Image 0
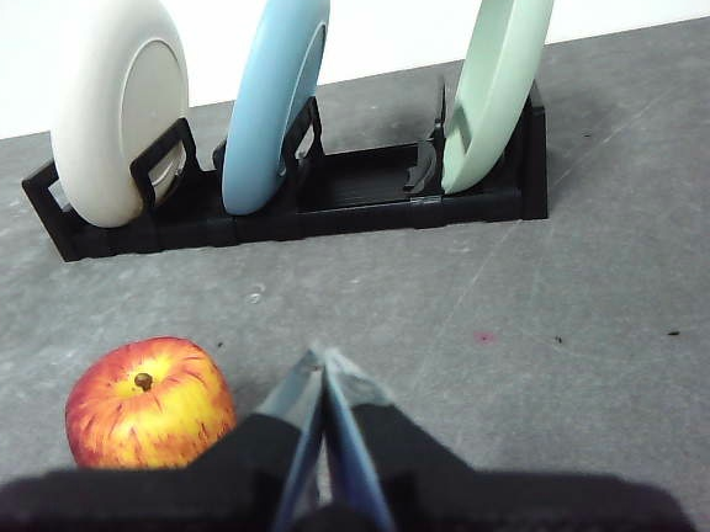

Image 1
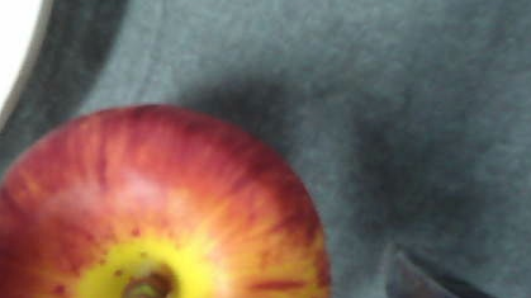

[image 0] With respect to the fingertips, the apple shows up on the left side of the frame.
